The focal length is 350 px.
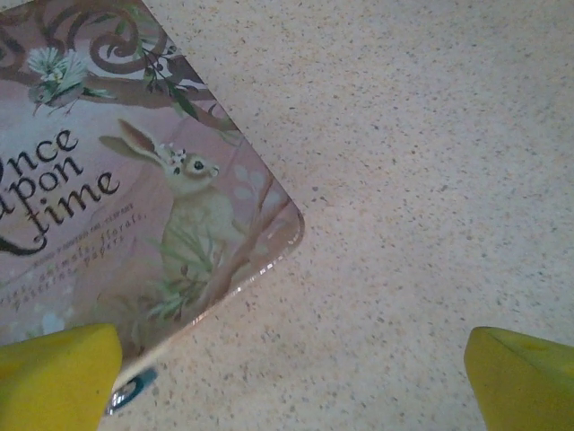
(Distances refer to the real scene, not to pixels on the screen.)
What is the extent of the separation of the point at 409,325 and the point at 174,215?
184 mm

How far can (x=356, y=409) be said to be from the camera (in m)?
0.23

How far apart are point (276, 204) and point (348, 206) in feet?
0.37

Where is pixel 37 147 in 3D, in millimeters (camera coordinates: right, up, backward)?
(-112, 30, -155)

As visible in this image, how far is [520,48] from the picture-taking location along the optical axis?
34.3 centimetres

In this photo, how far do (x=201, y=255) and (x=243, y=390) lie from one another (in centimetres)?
11.5

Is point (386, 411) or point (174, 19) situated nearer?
point (386, 411)

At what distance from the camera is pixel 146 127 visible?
16.6 cm

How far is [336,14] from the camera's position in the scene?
12.41 inches

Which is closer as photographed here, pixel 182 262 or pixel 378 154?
pixel 182 262

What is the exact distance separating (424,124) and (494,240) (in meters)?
0.11

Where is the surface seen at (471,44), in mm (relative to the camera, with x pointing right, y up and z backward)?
(178, 165, -334)

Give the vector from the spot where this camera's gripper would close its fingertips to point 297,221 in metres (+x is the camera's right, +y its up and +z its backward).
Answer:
(0.004, 0.031, -0.073)

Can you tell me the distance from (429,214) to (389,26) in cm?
18.1

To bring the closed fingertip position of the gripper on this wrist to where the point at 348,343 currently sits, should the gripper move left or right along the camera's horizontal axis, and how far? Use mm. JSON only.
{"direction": "right", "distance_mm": 41}

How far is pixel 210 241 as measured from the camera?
0.513 feet

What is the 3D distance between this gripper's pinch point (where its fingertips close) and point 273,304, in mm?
147

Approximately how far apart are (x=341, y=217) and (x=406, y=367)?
0.375 ft

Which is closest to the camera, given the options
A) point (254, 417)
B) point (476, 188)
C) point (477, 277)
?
point (254, 417)

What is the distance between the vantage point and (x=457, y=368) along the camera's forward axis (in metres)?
0.25

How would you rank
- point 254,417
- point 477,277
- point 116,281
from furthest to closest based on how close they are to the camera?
point 477,277 → point 254,417 → point 116,281

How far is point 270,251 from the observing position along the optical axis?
0.16m

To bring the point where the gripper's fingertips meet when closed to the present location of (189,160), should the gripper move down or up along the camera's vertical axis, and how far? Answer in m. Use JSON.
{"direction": "up", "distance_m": 0.060}

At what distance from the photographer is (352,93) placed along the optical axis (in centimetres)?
29.5

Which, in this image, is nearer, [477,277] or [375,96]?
[477,277]

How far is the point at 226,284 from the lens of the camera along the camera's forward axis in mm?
153

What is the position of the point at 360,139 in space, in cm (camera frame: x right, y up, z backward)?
(6.0, 6.1, -28.4)
